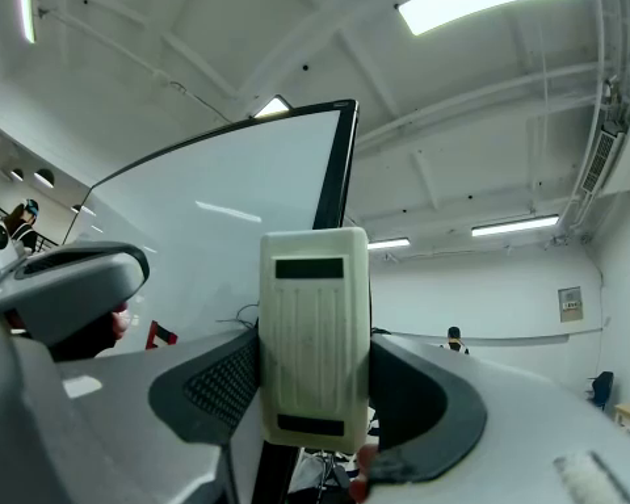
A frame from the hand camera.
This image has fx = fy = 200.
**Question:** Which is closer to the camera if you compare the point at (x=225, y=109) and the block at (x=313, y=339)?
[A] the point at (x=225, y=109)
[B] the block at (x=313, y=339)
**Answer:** B

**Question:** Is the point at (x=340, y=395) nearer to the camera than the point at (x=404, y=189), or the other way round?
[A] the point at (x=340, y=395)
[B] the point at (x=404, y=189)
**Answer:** A

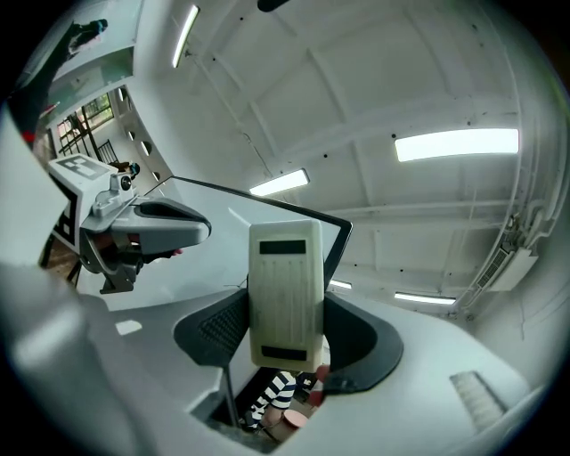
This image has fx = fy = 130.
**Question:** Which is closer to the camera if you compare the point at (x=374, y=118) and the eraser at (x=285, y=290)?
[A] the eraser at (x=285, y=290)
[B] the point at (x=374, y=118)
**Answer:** A

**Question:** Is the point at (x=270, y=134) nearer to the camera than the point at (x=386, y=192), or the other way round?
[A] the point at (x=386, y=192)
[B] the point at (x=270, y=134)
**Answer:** A

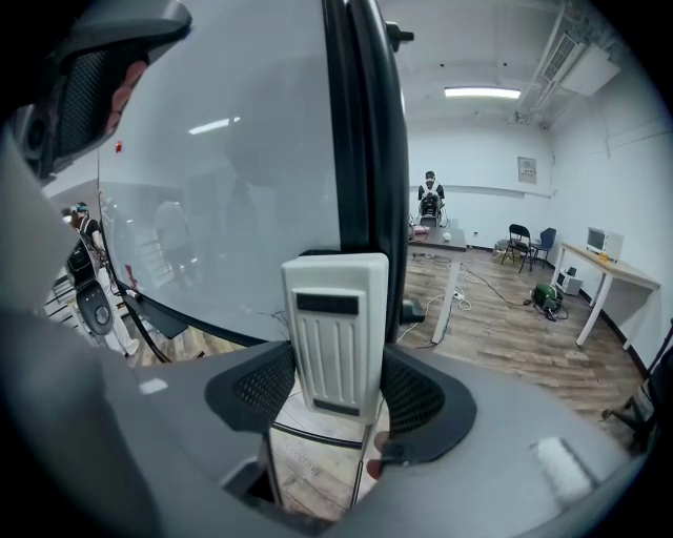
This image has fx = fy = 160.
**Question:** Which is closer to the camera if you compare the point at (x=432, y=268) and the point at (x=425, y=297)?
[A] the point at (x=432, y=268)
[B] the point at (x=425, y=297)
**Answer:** B

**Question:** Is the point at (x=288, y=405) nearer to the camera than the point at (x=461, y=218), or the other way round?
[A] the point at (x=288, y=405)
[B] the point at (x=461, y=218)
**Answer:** A

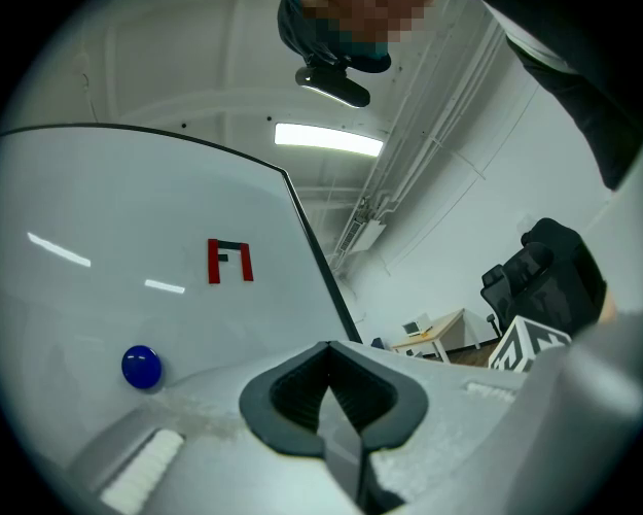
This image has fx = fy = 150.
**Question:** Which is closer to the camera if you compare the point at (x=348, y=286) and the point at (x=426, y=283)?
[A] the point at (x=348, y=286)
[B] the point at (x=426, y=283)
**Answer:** B

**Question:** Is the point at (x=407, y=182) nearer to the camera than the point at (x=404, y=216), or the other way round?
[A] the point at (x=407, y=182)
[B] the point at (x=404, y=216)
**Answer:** A

